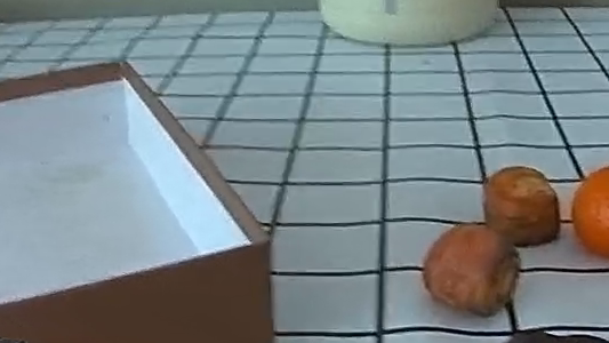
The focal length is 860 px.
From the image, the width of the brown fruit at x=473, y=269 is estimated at 3 centimeters.
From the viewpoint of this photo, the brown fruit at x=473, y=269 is 29 centimeters away.
